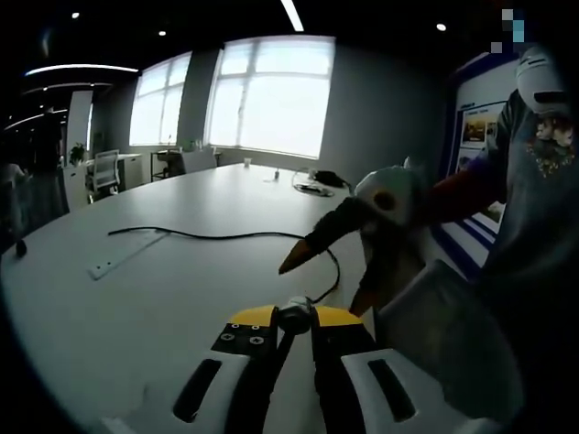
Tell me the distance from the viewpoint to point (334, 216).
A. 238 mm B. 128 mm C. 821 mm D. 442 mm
A
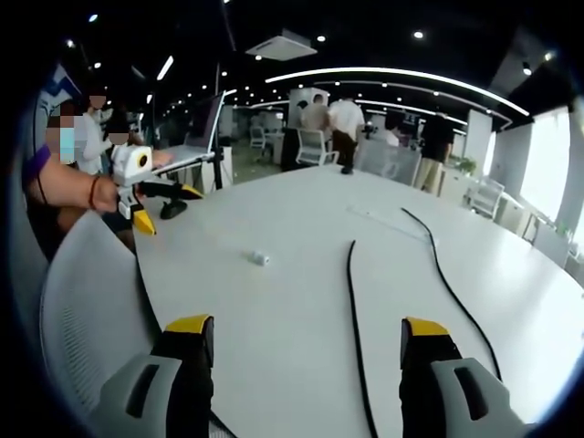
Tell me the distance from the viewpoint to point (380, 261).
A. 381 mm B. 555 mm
A
